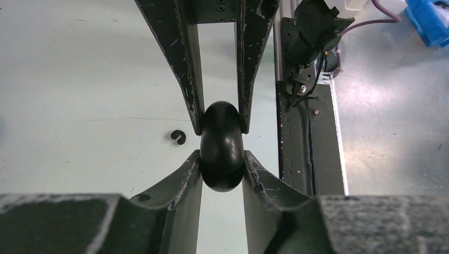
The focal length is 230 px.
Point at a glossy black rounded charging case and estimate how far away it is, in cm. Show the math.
Location: (221, 145)
Endpoints: (200, 146), (242, 146)
Size in pixels = 242 − 200 = 42 px
Real size ≈ 2.3 cm
Depth = focal length × real size / size in pixels = 230 × 2.3 / 42 = 12.6 cm
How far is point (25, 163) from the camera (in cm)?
33.5
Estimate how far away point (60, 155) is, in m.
0.347
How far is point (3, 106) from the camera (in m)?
0.355
